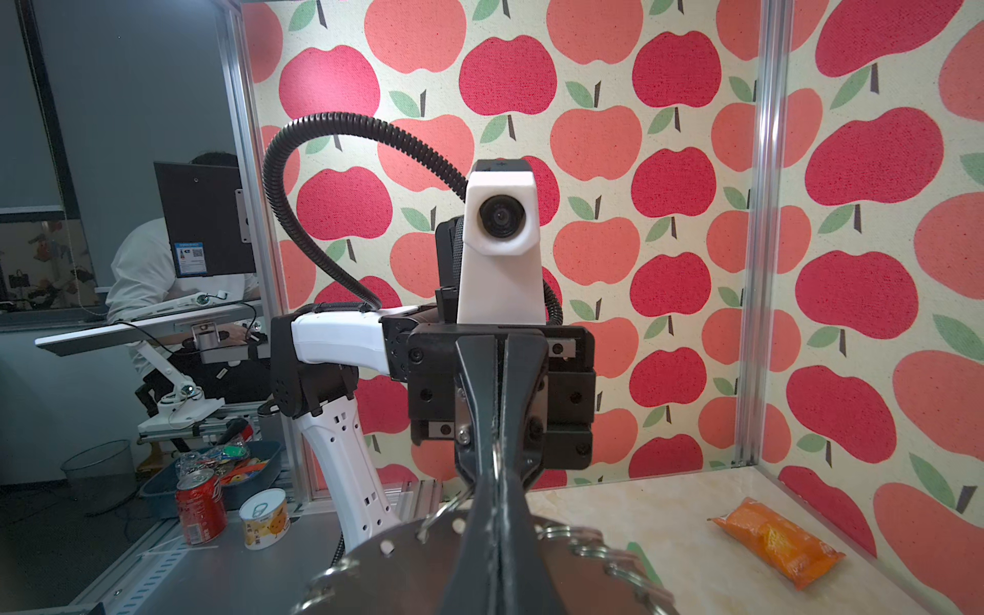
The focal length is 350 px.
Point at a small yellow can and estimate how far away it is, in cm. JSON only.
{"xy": [264, 517], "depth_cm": 63.9}
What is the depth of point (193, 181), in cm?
71.9
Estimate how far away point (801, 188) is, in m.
0.67
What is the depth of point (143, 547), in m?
0.66
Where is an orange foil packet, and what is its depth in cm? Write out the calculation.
Pixel: (791, 549)
Opposite edges: (761, 558), (790, 521)
Span in the image = sqrt((790 - 761)**2 + (558 - 521)**2) = 47 px
Physical span ~ 7.8 cm
Distance = focal length * physical span / span in the image = 350 * 7.8 / 47 = 58.1 cm
